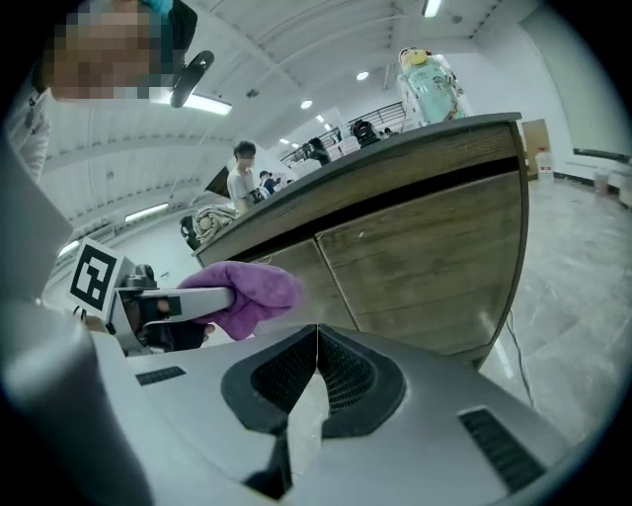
Q: Tell me whether point (345, 144) is closer to the camera than point (208, 275). (yes/no)
A: no
Q: In three-dimensional space, how far apart are point (183, 306) and point (212, 179)? Give it in centimeters. Tell me briefly.
A: I'd say 498.6 cm.
Q: How far off is point (256, 252) from point (208, 275)? Give it in centimeters. Tell me briefly.
A: The distance is about 16.4 cm.
